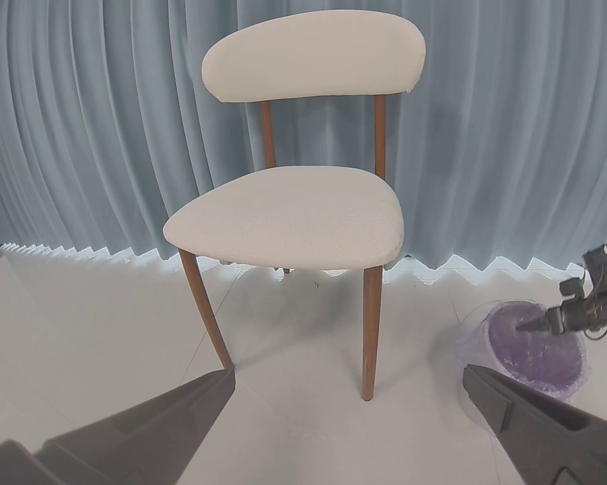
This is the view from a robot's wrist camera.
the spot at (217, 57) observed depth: 48.7cm
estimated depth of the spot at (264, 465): 45.9cm
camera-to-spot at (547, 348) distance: 34.5cm
